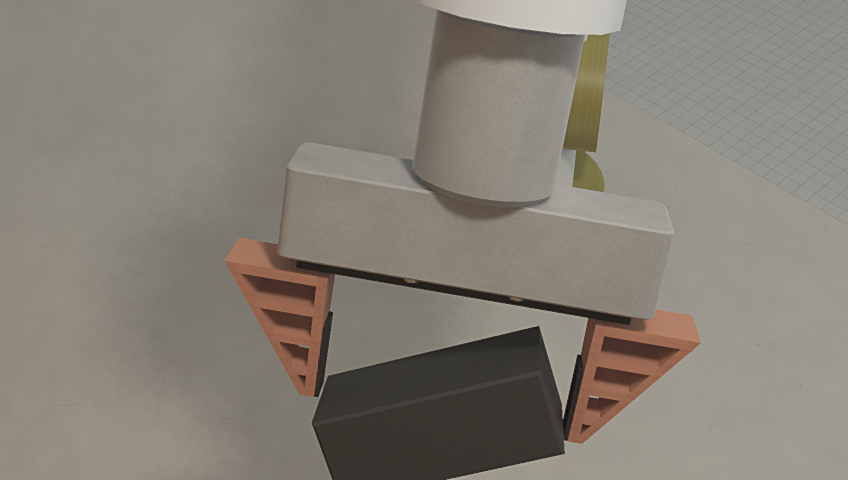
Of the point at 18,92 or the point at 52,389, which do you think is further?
the point at 18,92

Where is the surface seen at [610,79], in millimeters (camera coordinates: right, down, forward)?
(390, -335, 2479)

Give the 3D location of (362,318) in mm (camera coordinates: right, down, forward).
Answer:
(-43, 55, 834)

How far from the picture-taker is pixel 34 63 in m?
1.055

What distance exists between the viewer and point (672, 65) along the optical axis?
2513 mm

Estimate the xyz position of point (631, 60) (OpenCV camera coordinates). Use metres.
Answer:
(0.442, -0.382, 2.527)

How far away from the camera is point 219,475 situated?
74.1cm

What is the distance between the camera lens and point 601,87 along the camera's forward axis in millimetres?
782

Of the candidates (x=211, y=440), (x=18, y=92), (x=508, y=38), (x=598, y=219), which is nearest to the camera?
(x=508, y=38)

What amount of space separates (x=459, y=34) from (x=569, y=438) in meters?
0.143

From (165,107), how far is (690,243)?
1.481 feet

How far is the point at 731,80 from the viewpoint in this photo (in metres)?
2.474

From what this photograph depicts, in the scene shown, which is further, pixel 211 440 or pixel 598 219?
pixel 211 440

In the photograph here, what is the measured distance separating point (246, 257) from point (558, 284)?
10.1 cm

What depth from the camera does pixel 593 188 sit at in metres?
0.878

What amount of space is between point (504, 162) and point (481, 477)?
1.392ft

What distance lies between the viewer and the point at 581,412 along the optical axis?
15.48 inches

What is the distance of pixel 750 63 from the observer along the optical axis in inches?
99.04

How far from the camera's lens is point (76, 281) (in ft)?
2.829

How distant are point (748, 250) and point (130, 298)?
1.487 feet

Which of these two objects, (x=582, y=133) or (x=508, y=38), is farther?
(x=582, y=133)

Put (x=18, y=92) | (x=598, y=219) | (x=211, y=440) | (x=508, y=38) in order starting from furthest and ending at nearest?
1. (x=18, y=92)
2. (x=211, y=440)
3. (x=598, y=219)
4. (x=508, y=38)

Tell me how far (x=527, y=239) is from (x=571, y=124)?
1.446 feet
